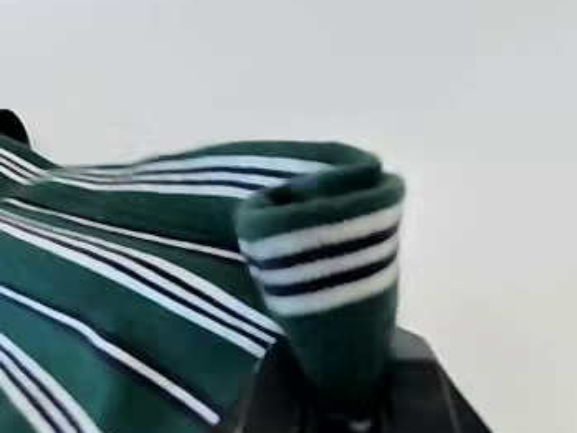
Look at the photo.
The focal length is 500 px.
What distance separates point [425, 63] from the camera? roughly 23 cm
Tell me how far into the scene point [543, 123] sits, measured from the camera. roughly 18 cm
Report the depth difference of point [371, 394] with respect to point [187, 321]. roughly -6 cm
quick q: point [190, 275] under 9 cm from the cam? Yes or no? no
